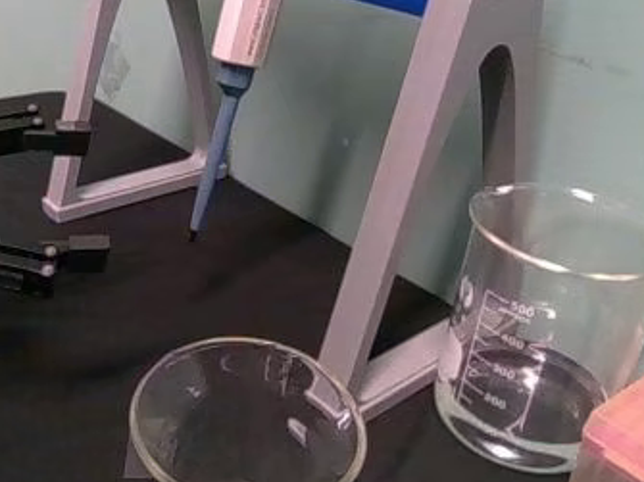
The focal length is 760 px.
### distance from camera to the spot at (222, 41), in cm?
38.6 centimetres

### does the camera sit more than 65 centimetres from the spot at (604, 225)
no

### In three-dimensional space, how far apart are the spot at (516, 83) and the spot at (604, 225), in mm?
85 millimetres

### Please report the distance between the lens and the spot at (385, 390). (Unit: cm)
41.2 centimetres

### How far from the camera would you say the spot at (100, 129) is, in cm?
71.9 centimetres

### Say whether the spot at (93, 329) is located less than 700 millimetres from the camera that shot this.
yes

